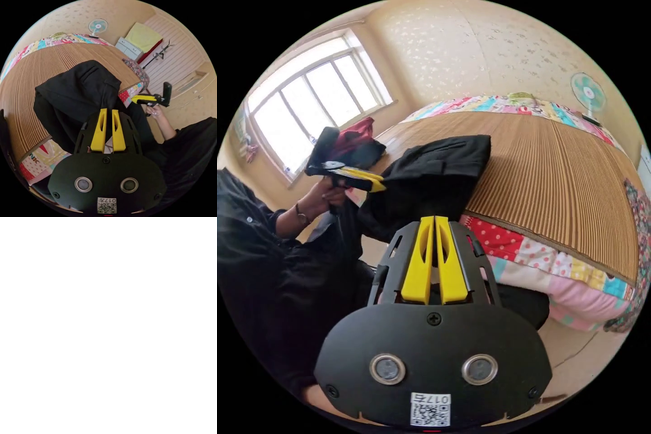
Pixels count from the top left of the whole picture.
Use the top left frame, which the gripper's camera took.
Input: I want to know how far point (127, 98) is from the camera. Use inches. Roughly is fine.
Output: Roughly 18 in
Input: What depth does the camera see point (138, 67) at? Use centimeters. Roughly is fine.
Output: Roughly 76 cm
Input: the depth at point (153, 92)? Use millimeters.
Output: Roughly 2379 mm
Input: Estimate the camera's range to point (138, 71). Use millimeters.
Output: Roughly 743 mm
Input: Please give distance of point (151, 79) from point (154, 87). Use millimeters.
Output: Roughly 337 mm
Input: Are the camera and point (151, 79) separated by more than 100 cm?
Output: Yep
